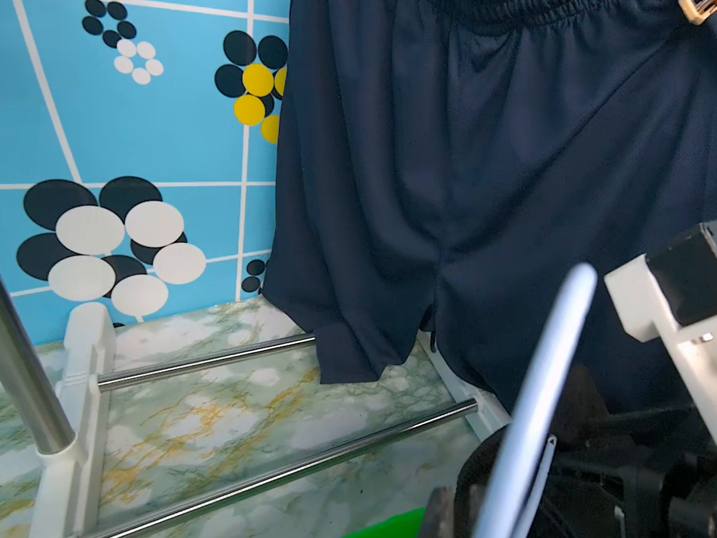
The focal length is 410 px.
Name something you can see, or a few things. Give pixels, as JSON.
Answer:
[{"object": "white hanger", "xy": [538, 390]}]

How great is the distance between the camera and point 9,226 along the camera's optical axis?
19.63 inches

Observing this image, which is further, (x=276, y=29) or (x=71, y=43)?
(x=276, y=29)

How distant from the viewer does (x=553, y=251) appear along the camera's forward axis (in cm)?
32.2

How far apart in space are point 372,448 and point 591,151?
0.362 metres

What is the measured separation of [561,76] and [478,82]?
0.070 meters

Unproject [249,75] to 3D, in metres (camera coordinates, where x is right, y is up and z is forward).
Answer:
(-0.114, 0.203, 0.506)

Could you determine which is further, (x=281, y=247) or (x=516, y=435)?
(x=281, y=247)

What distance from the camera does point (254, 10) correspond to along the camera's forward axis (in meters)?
0.477

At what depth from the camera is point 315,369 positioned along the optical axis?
55.5 cm

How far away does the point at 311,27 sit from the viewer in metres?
0.403

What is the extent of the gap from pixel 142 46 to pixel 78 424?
13.21 inches

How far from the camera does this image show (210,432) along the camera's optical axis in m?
0.483

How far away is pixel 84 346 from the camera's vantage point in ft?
1.676

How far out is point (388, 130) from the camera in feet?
1.280

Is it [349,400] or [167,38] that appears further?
[349,400]

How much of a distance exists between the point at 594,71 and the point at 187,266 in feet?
1.695

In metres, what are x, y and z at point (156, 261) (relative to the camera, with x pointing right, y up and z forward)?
(-0.236, 0.009, 0.575)
